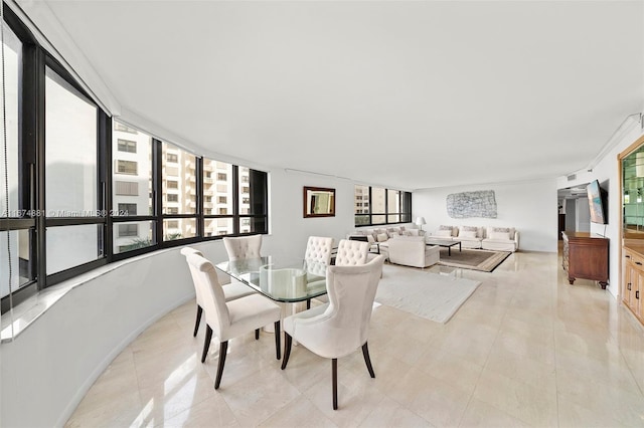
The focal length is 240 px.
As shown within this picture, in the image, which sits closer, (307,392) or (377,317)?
(307,392)

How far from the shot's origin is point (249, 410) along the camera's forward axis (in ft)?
5.16

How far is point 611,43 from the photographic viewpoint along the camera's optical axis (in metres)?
1.42

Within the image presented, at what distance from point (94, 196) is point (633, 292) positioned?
579cm

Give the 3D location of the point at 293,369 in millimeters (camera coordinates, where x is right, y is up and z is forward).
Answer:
(-235, -1273, 1977)

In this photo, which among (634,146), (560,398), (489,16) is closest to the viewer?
(489,16)

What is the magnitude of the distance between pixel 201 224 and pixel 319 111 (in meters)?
2.73

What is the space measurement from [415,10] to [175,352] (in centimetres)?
307

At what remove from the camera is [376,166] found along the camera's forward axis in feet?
16.9

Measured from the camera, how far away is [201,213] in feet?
12.8

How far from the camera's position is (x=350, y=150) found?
150 inches

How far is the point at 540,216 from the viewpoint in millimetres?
7371

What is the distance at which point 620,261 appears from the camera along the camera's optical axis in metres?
3.23

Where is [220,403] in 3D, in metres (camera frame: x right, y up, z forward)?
(-0.68, -1.28, 1.63)

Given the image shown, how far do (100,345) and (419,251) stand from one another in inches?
205

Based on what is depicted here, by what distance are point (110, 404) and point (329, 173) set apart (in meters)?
5.20

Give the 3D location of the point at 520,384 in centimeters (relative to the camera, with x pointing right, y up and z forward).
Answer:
(147, -126, 178)

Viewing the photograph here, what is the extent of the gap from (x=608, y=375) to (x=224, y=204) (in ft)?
16.2

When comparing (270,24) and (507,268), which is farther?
(507,268)

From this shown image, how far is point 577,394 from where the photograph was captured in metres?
1.68

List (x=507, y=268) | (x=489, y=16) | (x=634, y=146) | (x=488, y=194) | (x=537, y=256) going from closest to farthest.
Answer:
1. (x=489, y=16)
2. (x=634, y=146)
3. (x=507, y=268)
4. (x=537, y=256)
5. (x=488, y=194)

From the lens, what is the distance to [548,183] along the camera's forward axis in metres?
7.26

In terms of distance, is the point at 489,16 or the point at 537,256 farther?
the point at 537,256
